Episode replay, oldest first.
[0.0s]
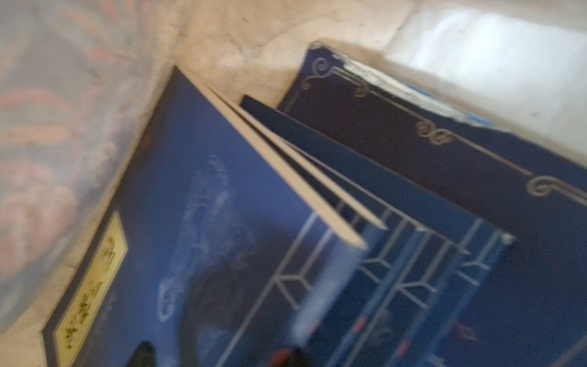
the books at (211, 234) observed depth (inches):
4.7
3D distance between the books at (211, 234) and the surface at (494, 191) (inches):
4.3
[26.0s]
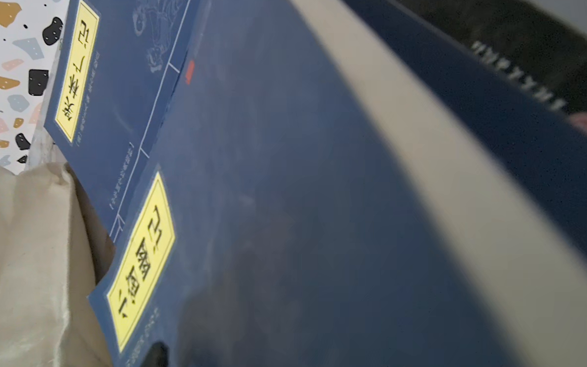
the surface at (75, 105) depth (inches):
8.3
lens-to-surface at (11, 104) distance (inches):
18.9
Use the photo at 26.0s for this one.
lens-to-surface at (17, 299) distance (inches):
9.0
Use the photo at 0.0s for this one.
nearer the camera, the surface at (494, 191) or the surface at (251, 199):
surface at (251, 199)
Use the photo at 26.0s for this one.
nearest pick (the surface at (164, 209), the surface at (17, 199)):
surface at (164, 209)
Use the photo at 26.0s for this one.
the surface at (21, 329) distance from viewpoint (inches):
8.3
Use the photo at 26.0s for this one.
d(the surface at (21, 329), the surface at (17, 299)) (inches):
1.2
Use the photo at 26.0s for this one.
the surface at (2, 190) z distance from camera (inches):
11.1
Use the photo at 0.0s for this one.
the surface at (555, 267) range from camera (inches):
5.3
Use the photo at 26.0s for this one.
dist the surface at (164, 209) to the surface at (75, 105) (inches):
5.6
